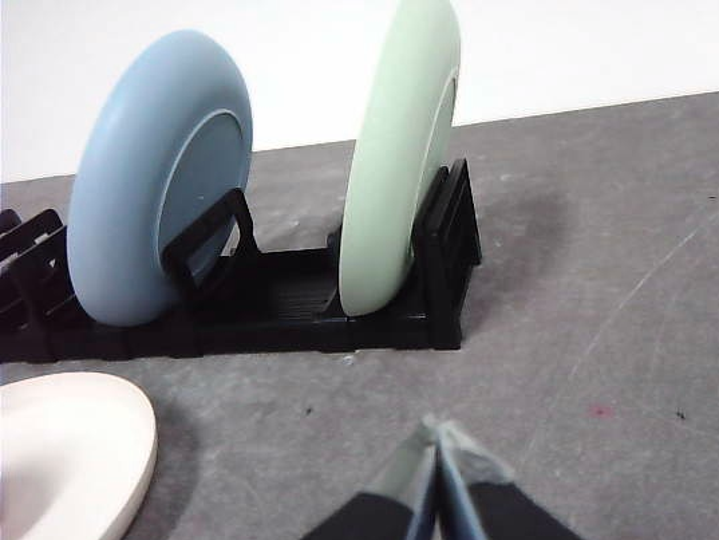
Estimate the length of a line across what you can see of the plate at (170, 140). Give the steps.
Physical size ≈ 18.1 cm
Opposite edges: (80, 302), (228, 55)
Apparent size = sqrt((228 - 80)^2 + (302 - 55)^2) = 288 px
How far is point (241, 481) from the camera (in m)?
0.305
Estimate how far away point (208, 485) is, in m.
0.307
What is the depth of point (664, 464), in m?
0.266
